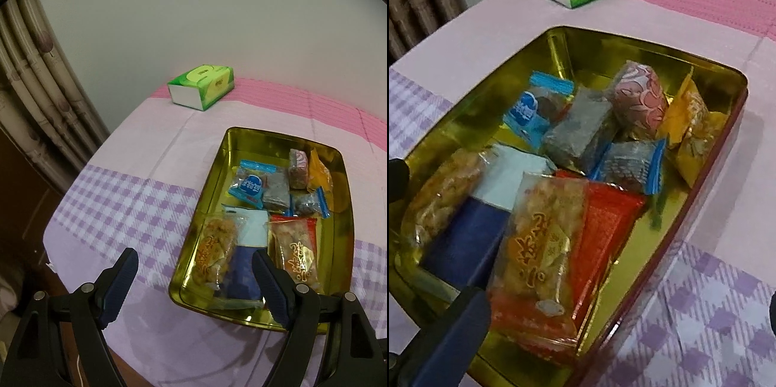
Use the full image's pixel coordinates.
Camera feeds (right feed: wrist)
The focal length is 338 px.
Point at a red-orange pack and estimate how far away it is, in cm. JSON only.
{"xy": [545, 252], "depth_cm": 16.8}
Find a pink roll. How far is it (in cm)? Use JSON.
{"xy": [638, 94], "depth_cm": 20.9}
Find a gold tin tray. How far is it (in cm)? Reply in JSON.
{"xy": [572, 50], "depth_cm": 27.9}
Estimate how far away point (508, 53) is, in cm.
33.1
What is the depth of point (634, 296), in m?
0.139
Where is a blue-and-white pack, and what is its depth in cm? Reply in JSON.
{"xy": [485, 214], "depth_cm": 20.1}
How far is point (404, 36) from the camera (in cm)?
75.8
